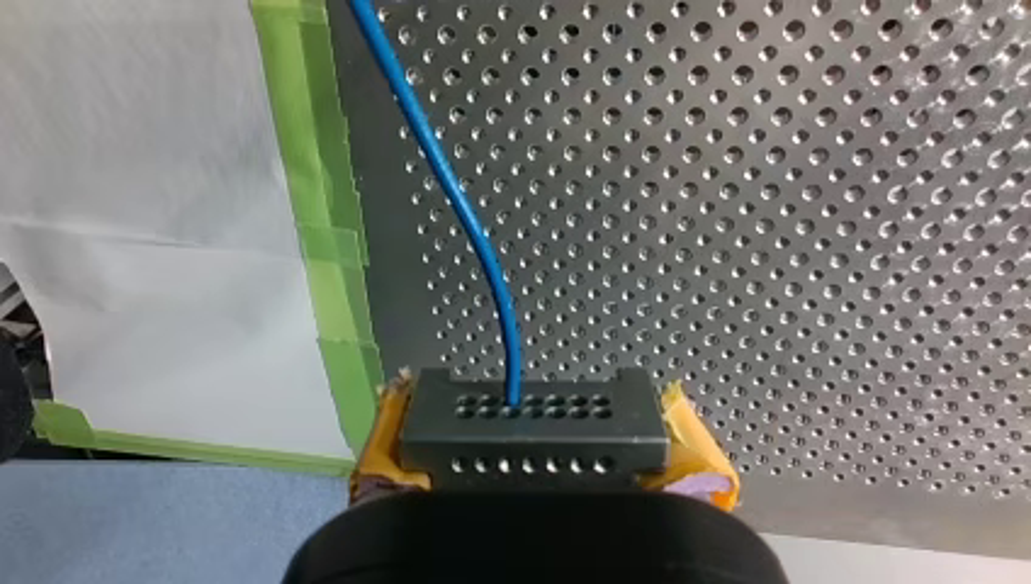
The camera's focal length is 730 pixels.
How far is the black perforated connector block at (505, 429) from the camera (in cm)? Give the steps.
True size ~ 4.0 cm
Edges: (402, 429), (662, 429)
Size in the image = 662 - 402 = 260 px
Distance = focal length * true size / size in the image = 730 * 4.0 / 260 = 11.2 cm
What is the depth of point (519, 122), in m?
0.377
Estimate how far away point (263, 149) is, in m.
0.419
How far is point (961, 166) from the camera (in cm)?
34.9
